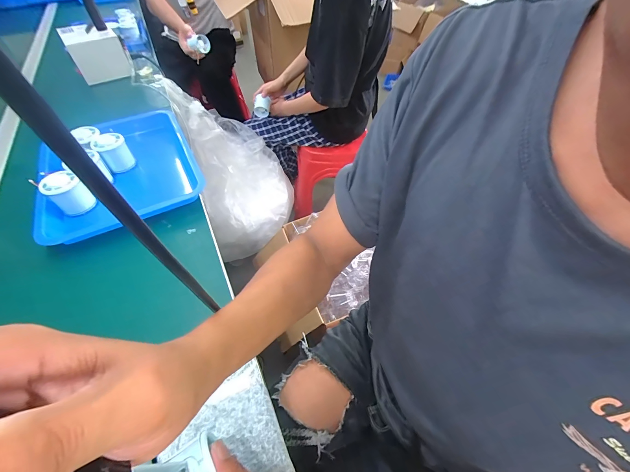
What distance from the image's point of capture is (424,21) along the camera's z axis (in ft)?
7.315

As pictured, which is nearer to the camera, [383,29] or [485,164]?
[485,164]

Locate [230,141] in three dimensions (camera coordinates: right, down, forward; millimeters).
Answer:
(-338, -379, 1120)

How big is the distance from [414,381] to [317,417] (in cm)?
16.5

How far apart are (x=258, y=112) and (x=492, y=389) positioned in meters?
0.987

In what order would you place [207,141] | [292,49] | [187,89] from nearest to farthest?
[207,141] → [292,49] → [187,89]

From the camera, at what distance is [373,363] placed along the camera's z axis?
44.9 cm

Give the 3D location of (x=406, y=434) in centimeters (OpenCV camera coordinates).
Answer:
(12.7, 27.4, 38.8)

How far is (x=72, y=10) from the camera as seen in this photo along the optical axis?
125.2 centimetres

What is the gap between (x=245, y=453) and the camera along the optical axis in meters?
0.289

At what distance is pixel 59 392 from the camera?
10.4 centimetres

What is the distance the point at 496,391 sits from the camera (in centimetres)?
23.1

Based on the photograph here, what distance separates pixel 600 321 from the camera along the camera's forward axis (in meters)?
0.157

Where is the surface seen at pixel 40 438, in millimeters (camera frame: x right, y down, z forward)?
(-73, 54, 75)

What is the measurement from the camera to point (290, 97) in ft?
3.918

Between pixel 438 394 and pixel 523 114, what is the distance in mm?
272

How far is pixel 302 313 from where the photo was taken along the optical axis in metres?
0.300

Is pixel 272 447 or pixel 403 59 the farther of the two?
pixel 403 59

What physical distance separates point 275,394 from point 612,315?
403 millimetres

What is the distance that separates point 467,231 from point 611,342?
0.098 m

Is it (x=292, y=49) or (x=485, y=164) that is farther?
(x=292, y=49)

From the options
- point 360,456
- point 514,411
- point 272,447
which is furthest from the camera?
point 360,456

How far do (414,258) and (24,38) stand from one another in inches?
79.68
